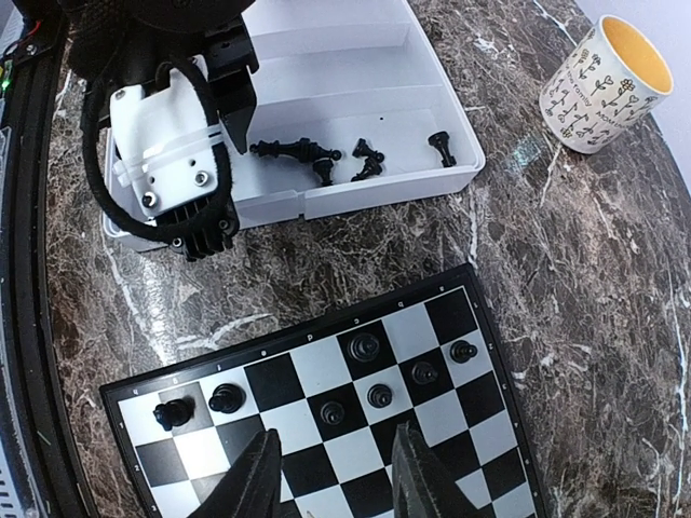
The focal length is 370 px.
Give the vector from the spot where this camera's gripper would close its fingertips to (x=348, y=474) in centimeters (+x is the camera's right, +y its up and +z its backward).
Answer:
(0.8, -8.7, -11.9)

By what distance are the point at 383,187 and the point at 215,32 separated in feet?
0.469

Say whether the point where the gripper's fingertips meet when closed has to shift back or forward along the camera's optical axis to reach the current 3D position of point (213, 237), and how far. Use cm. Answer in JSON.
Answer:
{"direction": "forward", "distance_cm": 5.6}

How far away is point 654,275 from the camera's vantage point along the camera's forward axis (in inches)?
11.23

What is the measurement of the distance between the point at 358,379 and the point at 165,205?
0.156 meters

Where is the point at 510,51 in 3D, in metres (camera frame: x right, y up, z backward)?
(0.194, 0.232, -0.336)

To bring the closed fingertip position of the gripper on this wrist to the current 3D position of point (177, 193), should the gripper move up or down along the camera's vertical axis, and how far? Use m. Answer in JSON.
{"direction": "up", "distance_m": 0.080}

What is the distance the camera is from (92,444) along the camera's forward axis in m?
0.215

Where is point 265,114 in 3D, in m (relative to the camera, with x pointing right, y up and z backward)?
(-0.053, 0.110, -0.264)

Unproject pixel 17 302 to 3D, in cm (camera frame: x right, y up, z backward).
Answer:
(-27.0, -3.6, -23.3)

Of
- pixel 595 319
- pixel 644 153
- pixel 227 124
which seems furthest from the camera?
pixel 644 153

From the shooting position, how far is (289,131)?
28.2 cm

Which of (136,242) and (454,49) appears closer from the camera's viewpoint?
(136,242)

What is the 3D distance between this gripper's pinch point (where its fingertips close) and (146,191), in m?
0.126

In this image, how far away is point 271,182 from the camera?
0.270 metres

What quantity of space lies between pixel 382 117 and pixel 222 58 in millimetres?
163

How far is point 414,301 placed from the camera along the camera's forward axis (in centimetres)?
24.4

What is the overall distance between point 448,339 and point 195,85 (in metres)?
0.213

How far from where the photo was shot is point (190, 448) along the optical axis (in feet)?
0.685

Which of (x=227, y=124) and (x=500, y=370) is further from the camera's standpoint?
(x=500, y=370)

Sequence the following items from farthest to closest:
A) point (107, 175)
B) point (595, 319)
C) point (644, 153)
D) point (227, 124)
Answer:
1. point (644, 153)
2. point (595, 319)
3. point (107, 175)
4. point (227, 124)

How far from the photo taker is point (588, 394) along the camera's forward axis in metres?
0.252

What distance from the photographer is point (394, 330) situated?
23.8 cm

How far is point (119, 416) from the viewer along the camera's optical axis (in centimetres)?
20.9

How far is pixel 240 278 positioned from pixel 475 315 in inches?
6.59

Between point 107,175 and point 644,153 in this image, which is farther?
point 644,153

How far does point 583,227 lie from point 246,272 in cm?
29.6
